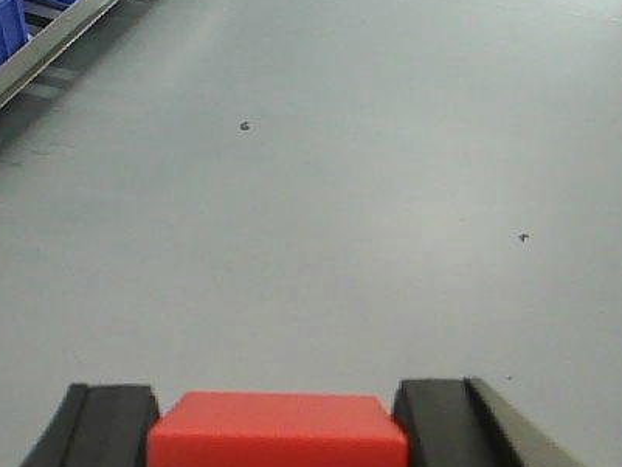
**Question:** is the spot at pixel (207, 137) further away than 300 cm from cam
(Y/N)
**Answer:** N

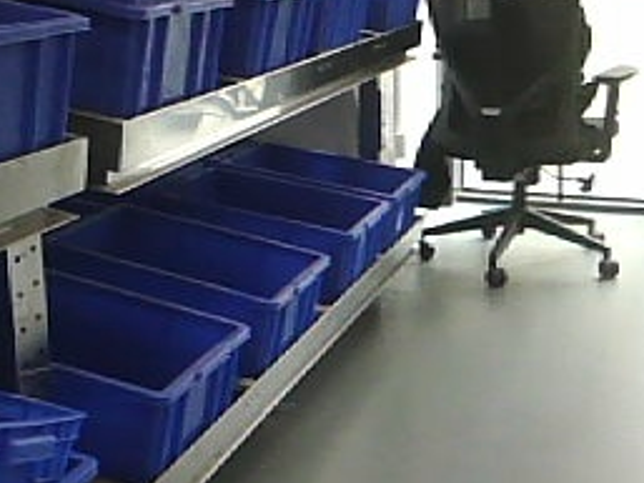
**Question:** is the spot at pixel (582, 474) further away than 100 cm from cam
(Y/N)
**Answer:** Y

